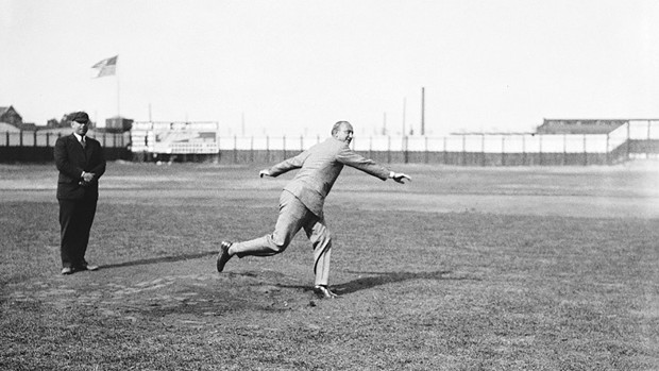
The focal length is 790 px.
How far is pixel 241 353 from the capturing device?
548cm

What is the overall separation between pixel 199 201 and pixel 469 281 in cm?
1416

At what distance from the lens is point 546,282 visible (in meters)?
9.29

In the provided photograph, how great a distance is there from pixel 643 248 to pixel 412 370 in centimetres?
885

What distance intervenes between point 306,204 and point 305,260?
3277 millimetres

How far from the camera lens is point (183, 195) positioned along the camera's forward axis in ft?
82.2

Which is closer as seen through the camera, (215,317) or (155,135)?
(215,317)

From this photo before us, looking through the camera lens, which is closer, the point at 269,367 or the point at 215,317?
the point at 269,367

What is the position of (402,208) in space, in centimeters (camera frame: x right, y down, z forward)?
(190, 61, 2062)

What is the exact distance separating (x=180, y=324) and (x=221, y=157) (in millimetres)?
62722

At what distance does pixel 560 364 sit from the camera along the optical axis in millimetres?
5484

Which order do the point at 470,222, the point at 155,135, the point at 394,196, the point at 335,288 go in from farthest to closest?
the point at 155,135, the point at 394,196, the point at 470,222, the point at 335,288

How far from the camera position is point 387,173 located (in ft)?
25.6

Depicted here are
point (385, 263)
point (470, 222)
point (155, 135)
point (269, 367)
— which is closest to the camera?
point (269, 367)

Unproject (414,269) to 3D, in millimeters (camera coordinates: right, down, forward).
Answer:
(1079, 1073, 10078)

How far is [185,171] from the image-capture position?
4703 centimetres

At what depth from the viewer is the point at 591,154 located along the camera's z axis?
5953 centimetres

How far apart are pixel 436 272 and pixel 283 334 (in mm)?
4015

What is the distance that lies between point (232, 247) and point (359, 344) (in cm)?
260

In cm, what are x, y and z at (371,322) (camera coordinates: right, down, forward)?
(36, 117, 674)

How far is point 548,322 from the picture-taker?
696 centimetres

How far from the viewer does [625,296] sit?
8.41 meters

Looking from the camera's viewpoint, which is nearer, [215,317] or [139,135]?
[215,317]
